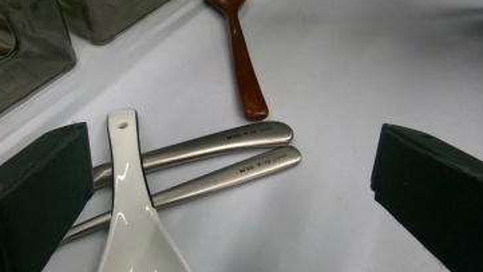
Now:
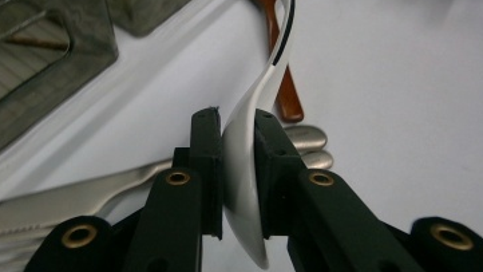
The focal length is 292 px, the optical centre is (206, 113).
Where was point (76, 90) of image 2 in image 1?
[28, 96]
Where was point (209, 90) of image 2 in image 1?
[170, 92]
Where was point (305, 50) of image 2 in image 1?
[270, 52]
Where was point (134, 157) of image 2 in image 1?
hidden
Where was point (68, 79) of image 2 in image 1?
[17, 83]
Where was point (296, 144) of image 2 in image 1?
[260, 139]
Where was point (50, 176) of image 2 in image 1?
out of view
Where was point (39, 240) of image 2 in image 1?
out of view
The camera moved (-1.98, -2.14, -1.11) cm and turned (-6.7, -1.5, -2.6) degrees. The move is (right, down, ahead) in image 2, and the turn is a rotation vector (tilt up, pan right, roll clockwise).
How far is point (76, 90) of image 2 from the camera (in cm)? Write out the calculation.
Same point in image 1: (28, 96)
Lens distortion: small
Without the rotation = (28, 96) rotated by (6.7, 1.5, 2.6) degrees = (37, 54)
Disparity in x = 37 - 76 = -39 px
Pixels from centre = 37 - 206 = -169 px
Depth = (focal length · move right - pixels from centre · move ahead) / disparity = (292 · (-1.98) - (-169) · (-1.11)) / (-39) = (-578.16 - 187.59) / (-39) = -765.75 / (-39) = 19.6 cm
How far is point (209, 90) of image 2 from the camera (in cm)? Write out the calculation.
Same point in image 1: (170, 92)
Lens distortion: small
Without the rotation = (170, 92) rotated by (6.7, 1.5, 2.6) degrees = (179, 56)
Disparity in y = 56 - 90 = -34 px
Pixels from centre = 56 - 113 = -57 px
Depth = (focal length · move down - pixels from centre · move ahead) / disparity = (292 · (-2.14) - (-57) · (-1.11)) / (-34) = (-624.88 - 63.27) / (-34) = -688.15 / (-34) = 20.2 cm
